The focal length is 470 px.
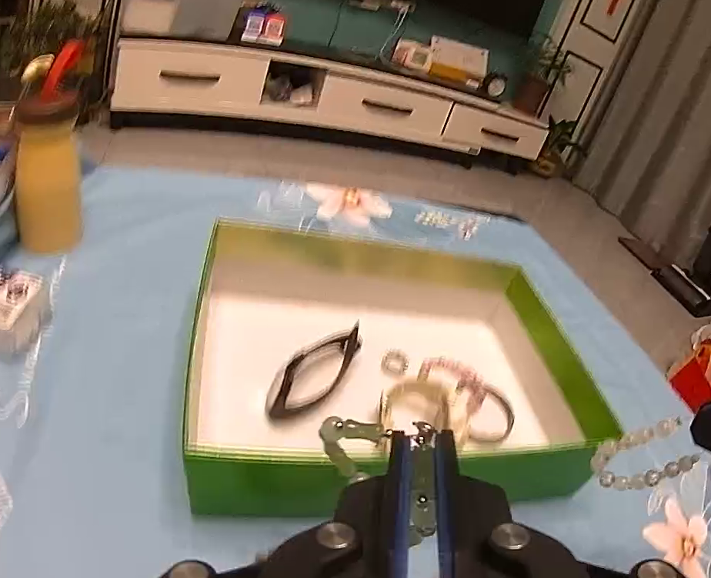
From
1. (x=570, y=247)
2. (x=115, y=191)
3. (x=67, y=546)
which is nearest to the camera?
(x=67, y=546)

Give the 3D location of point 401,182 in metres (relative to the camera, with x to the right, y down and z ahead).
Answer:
(0.181, -0.436, 1.901)

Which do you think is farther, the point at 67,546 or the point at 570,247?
the point at 570,247

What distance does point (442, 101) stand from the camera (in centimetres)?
196.9

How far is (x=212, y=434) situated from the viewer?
285 millimetres

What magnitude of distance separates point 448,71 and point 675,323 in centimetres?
157.1

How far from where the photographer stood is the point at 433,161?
223.0cm

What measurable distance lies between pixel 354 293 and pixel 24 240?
12.72 inches

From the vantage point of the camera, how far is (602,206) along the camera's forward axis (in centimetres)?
255.4

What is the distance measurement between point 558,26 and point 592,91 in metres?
0.500

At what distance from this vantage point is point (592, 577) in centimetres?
6.2

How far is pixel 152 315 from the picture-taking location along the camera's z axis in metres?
0.357

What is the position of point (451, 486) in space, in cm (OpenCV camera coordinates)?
(1.9, 4.1, 9.1)

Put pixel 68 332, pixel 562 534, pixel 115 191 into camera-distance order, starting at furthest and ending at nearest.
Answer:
pixel 115 191 → pixel 68 332 → pixel 562 534

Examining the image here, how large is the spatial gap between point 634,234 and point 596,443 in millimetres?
2534

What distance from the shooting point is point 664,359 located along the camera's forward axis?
4.491ft

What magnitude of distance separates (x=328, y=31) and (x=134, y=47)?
2.929ft

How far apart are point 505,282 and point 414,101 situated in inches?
67.55

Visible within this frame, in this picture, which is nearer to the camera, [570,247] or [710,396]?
[710,396]

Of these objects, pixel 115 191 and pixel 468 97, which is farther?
pixel 468 97

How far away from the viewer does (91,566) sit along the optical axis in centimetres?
19.4

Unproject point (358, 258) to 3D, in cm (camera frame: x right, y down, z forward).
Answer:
(0.2, -2.5, 39.1)

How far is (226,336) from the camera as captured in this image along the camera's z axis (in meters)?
0.357
